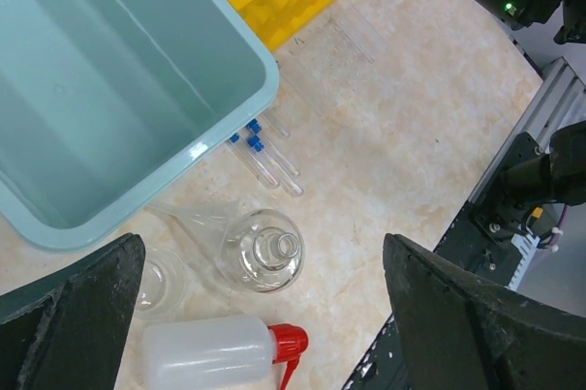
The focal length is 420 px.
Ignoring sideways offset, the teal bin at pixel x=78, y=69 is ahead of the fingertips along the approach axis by 27 cm.
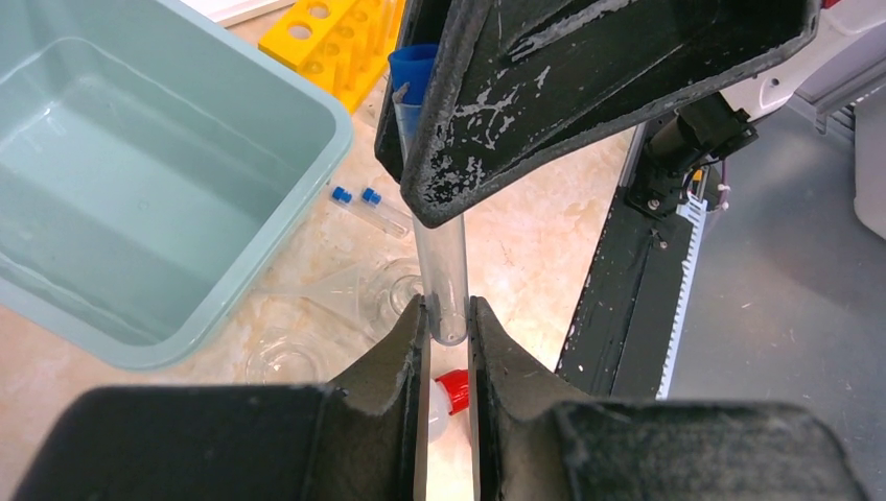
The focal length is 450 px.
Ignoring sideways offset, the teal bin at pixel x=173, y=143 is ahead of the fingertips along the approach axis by 27 cm.
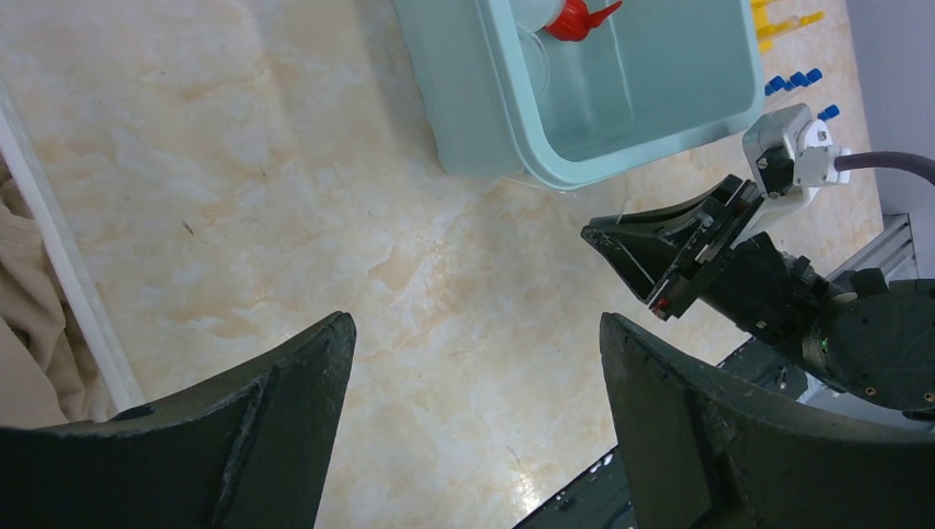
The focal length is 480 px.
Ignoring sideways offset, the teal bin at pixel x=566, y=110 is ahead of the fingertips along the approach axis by 30 cm.
